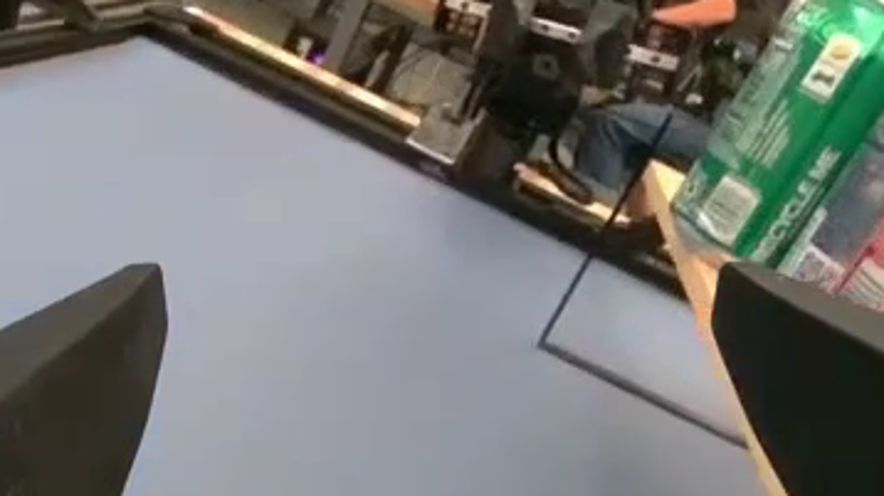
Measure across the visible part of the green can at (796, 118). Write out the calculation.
Physical size ≈ 12.2 cm
Endpoints: (708, 243), (880, 2)
Size in the image = √((880 - 708)² + (243 - 2)²) = 296 px
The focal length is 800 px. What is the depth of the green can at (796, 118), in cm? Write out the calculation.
Distance from the camera = focal length · physical size / size in the image = 800 · 12.2 / 296 = 33.0 cm
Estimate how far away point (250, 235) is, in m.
0.54
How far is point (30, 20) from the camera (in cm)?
70.3
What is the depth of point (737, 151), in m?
0.35
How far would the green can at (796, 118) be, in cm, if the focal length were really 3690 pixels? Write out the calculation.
Distance from the camera = focal length · physical size / size in the image = 3690 · 12.2 / 296 = 152.1 cm
